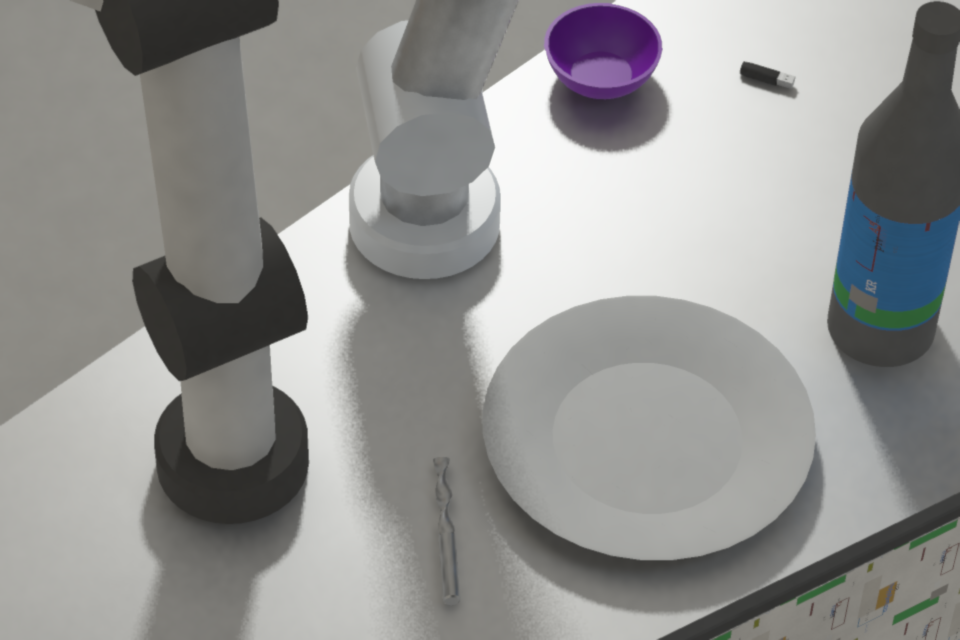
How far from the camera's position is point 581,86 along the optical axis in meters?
2.180

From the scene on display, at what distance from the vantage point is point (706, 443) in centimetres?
200.6

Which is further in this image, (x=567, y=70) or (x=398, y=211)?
(x=567, y=70)

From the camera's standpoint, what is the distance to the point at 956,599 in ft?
4.881

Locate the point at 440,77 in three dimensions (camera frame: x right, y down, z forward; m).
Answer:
(-0.026, -0.161, 1.975)

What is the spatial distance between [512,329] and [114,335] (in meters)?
0.971

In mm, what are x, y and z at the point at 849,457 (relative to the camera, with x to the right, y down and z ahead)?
(250, 93, 2006)

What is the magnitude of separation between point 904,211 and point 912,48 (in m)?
0.120

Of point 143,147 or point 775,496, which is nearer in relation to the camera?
point 775,496

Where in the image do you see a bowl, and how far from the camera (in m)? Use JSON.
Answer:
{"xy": [603, 49], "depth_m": 2.240}

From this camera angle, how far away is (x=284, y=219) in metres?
3.064

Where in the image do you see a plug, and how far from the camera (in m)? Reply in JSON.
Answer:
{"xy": [766, 75], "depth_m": 2.220}

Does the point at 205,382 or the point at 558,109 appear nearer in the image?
the point at 205,382

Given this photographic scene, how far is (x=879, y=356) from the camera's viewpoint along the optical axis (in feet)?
6.717

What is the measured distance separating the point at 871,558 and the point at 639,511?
1.866 ft

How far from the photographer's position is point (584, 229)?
213.2 cm

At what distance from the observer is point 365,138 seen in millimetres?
3138

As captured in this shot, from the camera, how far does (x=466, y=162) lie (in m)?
2.021

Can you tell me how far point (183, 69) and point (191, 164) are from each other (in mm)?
74
